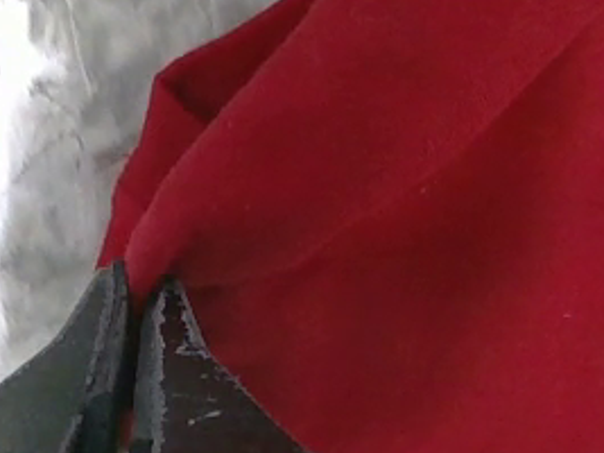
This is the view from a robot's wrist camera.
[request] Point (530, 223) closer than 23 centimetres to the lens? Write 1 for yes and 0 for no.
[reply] 1
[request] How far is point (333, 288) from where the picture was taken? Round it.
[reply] About 17 centimetres.
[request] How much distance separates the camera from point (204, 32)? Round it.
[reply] About 17 centimetres.
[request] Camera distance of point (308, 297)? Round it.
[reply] About 17 centimetres.
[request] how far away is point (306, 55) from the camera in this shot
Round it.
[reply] About 14 centimetres.
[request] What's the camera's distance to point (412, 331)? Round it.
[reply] About 18 centimetres.
